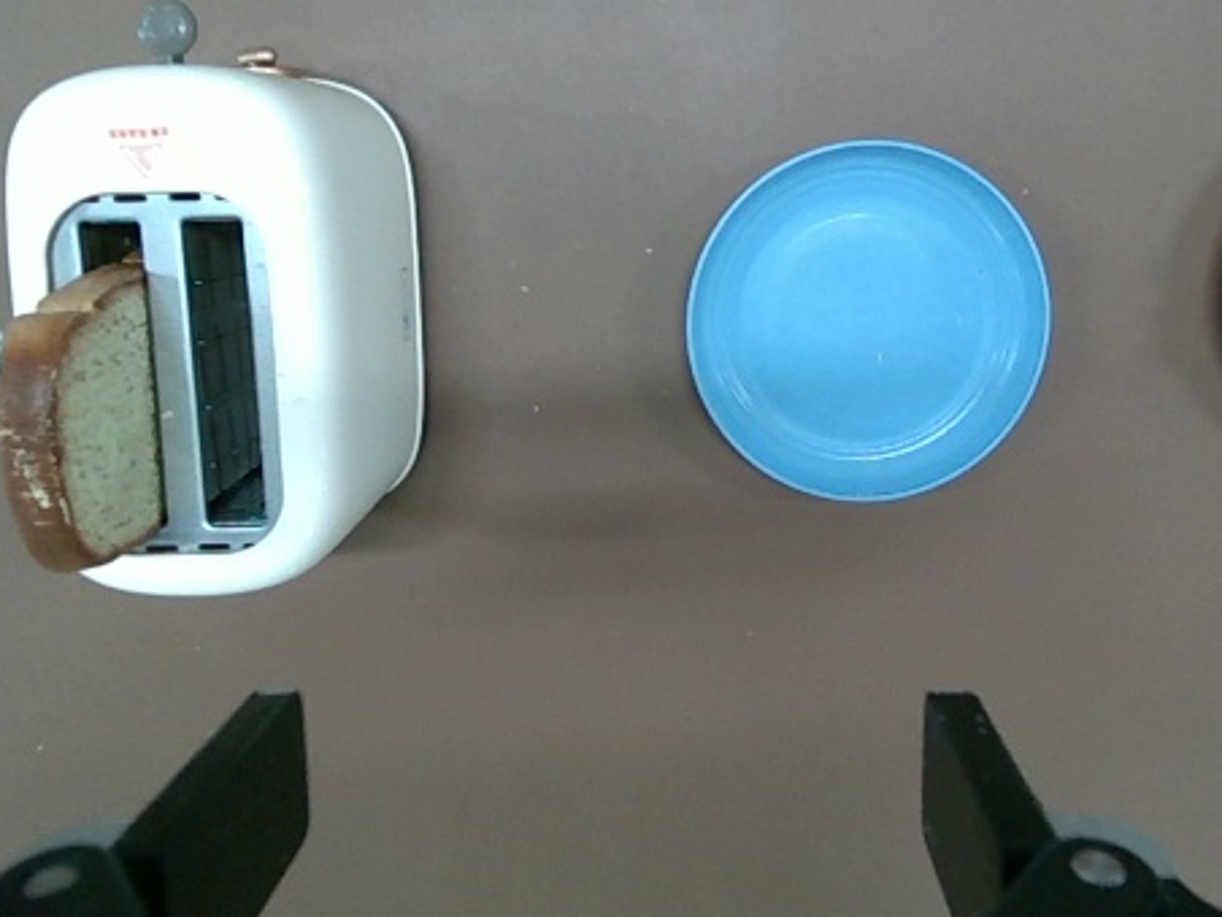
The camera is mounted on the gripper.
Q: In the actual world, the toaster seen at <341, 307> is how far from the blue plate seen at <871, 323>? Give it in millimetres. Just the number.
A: 289
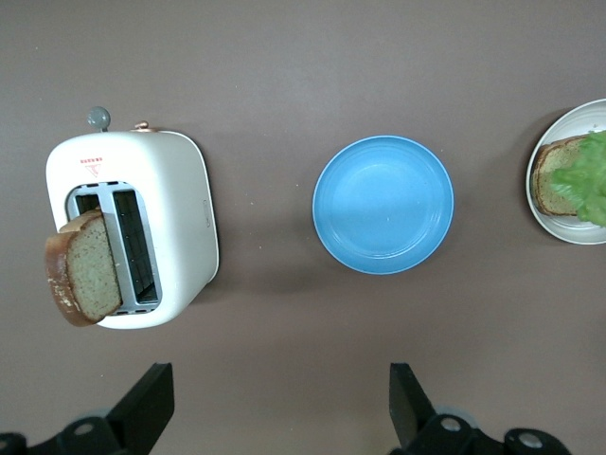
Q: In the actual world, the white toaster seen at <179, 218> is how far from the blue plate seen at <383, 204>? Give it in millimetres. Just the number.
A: 284
